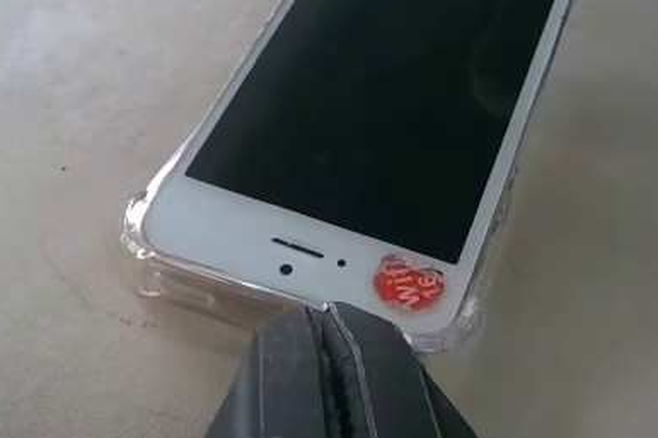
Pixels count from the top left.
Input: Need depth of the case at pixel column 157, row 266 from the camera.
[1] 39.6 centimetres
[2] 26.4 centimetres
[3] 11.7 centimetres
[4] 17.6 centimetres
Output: 3
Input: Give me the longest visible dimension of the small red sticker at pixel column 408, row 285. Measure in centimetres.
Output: 1.1 centimetres.
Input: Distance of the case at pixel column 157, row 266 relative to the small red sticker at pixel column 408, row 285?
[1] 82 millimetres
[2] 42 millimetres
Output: 2
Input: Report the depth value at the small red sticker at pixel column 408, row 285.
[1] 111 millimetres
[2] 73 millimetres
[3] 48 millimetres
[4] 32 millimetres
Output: 1
